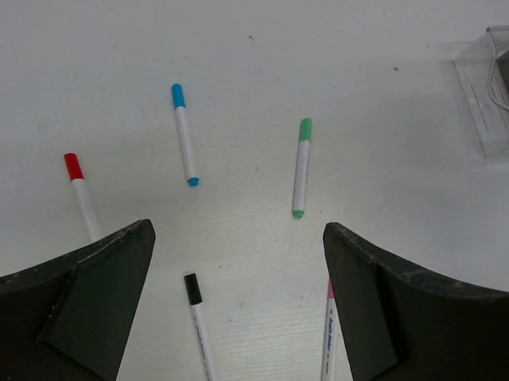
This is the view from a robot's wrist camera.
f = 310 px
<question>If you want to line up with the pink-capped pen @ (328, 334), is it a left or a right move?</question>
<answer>I'd say right.</answer>
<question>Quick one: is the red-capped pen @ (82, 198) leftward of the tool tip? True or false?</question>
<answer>true</answer>
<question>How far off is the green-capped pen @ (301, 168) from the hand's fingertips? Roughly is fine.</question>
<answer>The gap is 23 centimetres.</answer>
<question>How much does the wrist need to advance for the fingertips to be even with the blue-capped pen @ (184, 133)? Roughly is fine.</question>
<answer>Looks like 19 centimetres.</answer>
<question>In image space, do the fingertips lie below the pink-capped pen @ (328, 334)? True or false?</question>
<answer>False.</answer>
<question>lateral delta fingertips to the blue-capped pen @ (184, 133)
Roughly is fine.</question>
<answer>My estimate is 7 centimetres to the left.</answer>
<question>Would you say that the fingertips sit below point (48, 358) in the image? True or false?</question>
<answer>False.</answer>
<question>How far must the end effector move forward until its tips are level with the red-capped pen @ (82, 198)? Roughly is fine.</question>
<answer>Roughly 11 centimetres.</answer>
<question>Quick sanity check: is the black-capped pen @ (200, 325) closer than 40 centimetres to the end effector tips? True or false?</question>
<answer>true</answer>
